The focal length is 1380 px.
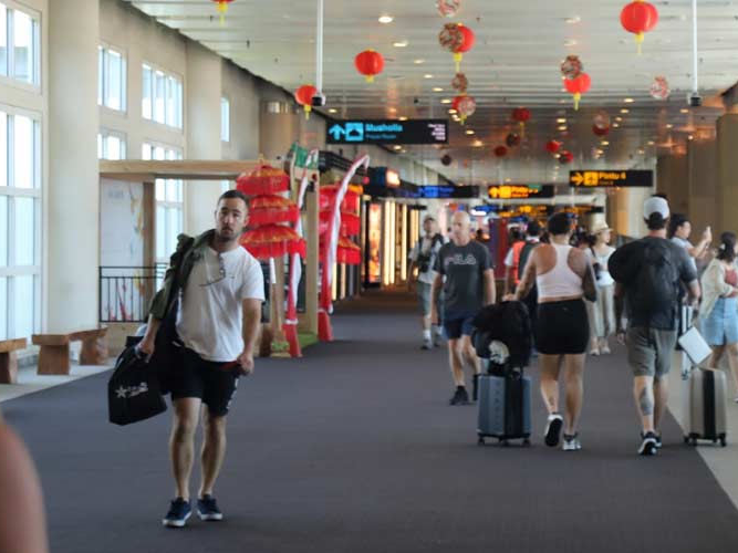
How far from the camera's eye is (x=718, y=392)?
9619 millimetres

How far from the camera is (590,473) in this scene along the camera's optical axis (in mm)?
8484

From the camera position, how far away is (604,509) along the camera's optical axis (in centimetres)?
726

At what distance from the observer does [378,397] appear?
12984mm

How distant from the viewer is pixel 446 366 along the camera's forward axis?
1636 centimetres

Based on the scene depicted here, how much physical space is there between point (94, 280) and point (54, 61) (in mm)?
2695

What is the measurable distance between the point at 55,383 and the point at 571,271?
22.5 feet

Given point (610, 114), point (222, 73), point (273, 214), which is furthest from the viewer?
point (610, 114)

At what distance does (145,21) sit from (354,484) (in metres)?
14.4

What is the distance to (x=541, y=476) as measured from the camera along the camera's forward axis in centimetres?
841

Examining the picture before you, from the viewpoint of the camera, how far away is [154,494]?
7676mm

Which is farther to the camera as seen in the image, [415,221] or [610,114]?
[415,221]

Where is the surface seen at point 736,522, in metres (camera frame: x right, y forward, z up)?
(1.85, 6.90, -1.24)

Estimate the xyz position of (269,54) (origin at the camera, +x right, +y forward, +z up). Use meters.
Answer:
(-1.73, 23.95, 3.85)

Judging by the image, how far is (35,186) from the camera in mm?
16708

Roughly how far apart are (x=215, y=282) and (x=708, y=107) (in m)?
29.2

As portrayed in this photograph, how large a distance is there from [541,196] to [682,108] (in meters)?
26.5

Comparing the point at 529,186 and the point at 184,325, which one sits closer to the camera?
the point at 184,325

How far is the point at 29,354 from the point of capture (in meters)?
16.6

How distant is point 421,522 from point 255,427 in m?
4.03

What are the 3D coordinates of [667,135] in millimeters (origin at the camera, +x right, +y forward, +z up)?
(9281, 42669, 4383)

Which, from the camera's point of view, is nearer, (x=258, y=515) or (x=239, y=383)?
(x=258, y=515)

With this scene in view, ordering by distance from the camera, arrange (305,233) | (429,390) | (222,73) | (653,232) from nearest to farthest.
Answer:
1. (653,232)
2. (429,390)
3. (305,233)
4. (222,73)
